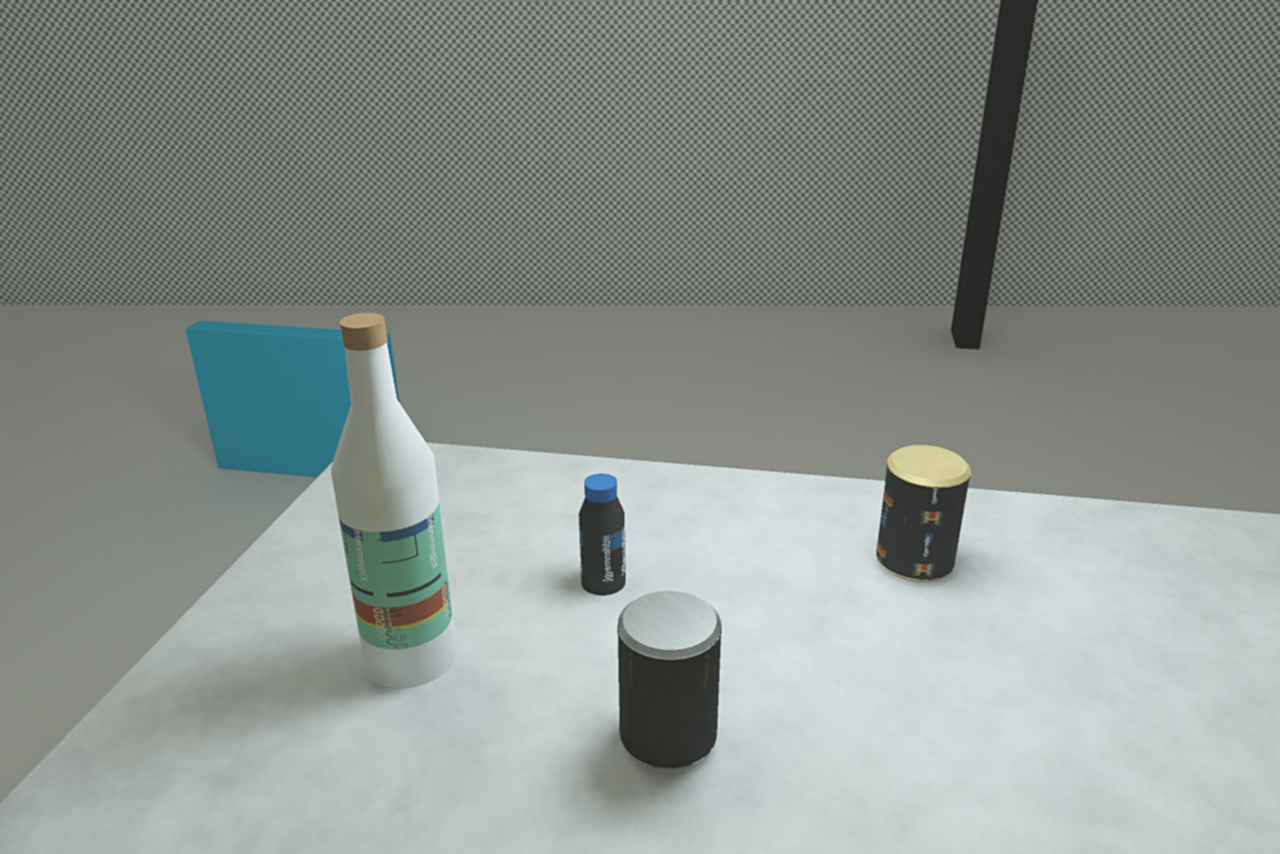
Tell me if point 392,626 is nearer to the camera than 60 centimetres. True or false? False
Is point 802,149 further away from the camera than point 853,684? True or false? True
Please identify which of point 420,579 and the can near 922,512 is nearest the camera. Point 420,579
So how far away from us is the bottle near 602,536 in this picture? Roughly 84.7 centimetres
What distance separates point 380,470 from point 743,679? Roughly 33.5 centimetres
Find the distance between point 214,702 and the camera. Roughly 75.6 centimetres
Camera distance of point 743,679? Roughly 77.6 centimetres
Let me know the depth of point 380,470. Roughly 68.5 centimetres
